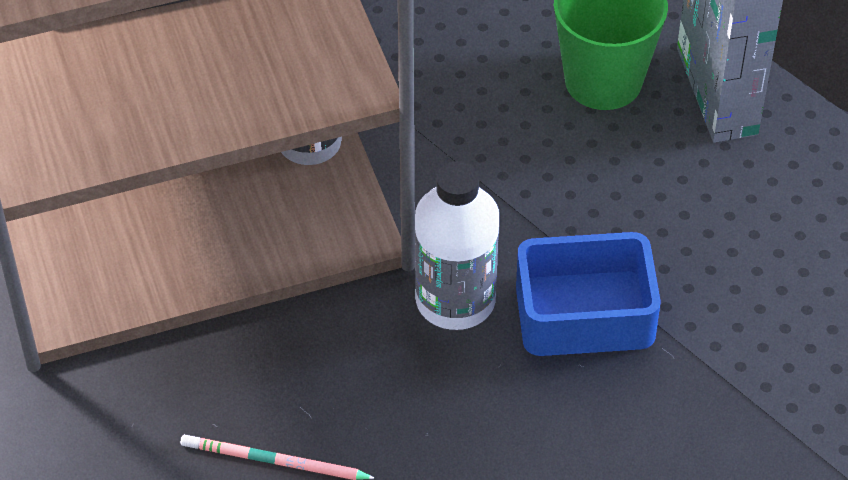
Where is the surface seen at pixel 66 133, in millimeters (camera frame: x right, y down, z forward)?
(-246, -73, 1537)

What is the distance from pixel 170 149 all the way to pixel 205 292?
0.561ft

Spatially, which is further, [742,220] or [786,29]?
[786,29]

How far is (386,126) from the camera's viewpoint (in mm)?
1783

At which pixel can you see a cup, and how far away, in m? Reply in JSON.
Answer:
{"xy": [605, 64], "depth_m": 1.735}

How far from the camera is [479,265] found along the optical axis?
1.61 meters

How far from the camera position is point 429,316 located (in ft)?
5.45

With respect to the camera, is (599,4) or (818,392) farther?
(599,4)

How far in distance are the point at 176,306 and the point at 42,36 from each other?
0.22 m

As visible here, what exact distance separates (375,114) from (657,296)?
25.3 centimetres

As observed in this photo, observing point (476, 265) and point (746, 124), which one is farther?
point (746, 124)

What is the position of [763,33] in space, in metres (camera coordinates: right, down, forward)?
(0.255, -0.155, 1.677)

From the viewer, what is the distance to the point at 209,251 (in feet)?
5.54

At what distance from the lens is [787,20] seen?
7.019 feet

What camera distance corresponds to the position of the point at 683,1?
5.860 ft

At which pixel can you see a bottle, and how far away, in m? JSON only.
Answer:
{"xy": [456, 249], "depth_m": 1.584}

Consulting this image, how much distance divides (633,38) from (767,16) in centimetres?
16.4

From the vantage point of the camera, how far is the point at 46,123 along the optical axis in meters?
1.54

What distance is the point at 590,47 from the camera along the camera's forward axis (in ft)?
5.64
